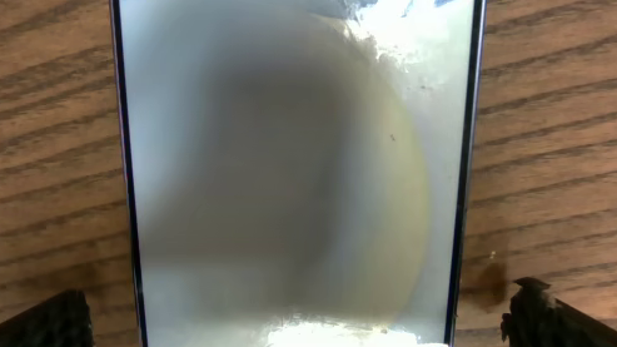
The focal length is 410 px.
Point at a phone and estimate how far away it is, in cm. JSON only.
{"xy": [299, 44], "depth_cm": 8.4}
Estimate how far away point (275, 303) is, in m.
0.097
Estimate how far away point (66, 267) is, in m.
0.104
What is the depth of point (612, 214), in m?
0.098
